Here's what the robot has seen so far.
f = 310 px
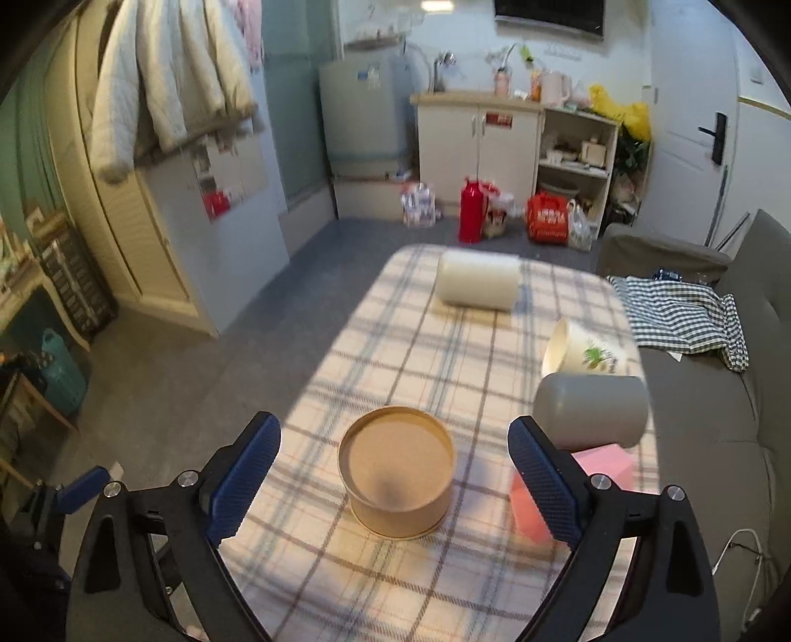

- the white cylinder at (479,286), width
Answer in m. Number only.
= 0.073
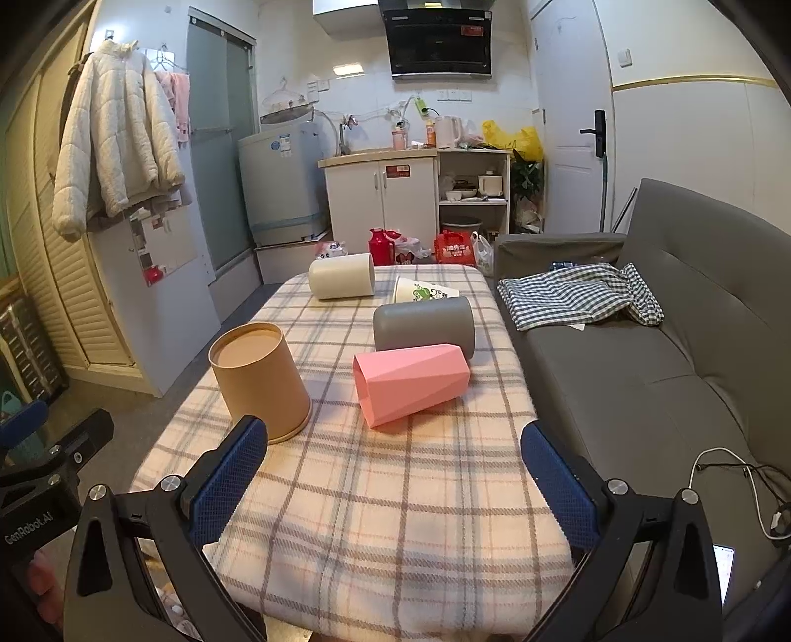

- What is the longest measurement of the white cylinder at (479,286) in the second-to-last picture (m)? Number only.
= 0.103
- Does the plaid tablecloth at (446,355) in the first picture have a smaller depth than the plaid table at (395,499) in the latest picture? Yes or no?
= No
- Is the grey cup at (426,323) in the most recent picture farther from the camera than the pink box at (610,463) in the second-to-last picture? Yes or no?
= Yes
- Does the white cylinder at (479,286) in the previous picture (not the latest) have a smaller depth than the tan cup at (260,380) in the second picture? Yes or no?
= No
